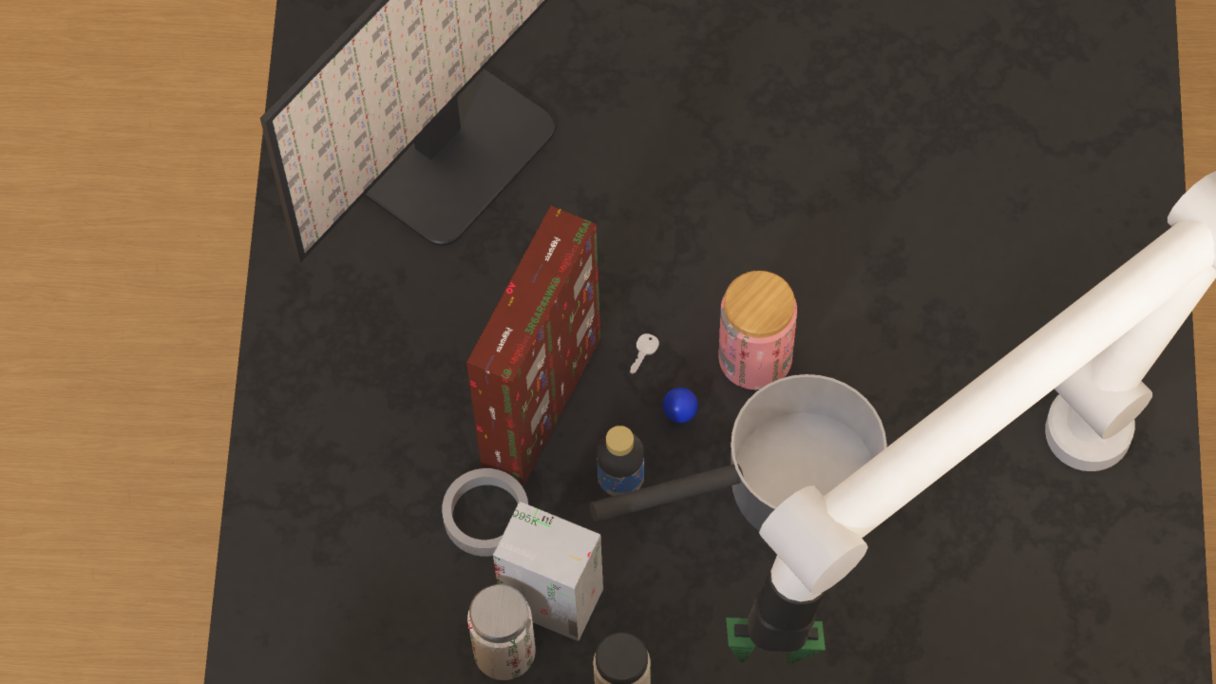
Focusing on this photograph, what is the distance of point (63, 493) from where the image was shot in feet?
12.961

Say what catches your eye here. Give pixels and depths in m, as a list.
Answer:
- ball [680,405]: 3.179 m
- jar [757,330]: 3.097 m

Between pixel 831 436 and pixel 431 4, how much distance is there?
26.01 inches

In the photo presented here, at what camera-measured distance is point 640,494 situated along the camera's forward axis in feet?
10.005

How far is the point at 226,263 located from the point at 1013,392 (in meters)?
1.605

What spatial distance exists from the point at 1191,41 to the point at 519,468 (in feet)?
5.185

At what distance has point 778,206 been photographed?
3330 millimetres

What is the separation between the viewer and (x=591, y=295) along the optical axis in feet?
10.254

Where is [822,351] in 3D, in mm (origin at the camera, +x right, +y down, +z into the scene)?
(246, 11, 3247)

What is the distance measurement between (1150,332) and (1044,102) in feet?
1.609

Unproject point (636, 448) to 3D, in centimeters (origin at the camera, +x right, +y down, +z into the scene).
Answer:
(3.1, 11.7, 309.3)

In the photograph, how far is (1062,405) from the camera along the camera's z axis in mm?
3175

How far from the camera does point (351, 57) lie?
298.2 cm

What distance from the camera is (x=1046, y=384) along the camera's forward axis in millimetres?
2836

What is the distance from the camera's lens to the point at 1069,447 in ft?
10.344

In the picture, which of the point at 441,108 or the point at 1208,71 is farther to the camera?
the point at 1208,71

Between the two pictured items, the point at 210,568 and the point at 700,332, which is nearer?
the point at 700,332

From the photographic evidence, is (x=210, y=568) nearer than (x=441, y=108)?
No
